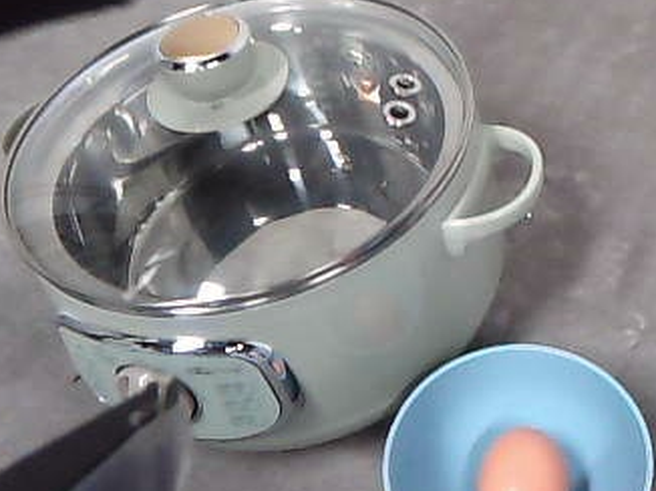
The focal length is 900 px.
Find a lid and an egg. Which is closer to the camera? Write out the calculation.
Lid: pixel (268, 190), depth ≈ 55.2 cm
Egg: pixel (524, 479), depth ≈ 41.3 cm
Compare the depths: 41.3 < 55.2
Closer to the camera: egg
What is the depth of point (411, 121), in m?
0.492
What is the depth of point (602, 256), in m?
0.546
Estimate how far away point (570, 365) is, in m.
0.435
